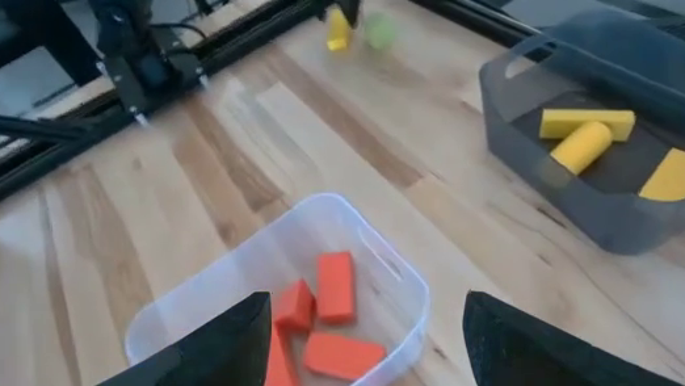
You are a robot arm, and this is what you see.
Q: Is the yellow block located at (681, 171) to your left, gripper-wise?
A: No
Q: How far past the fingertips, in the pointing direction, is the yellow block located at (681, 171) (centimetres)?
A: 24.4 cm
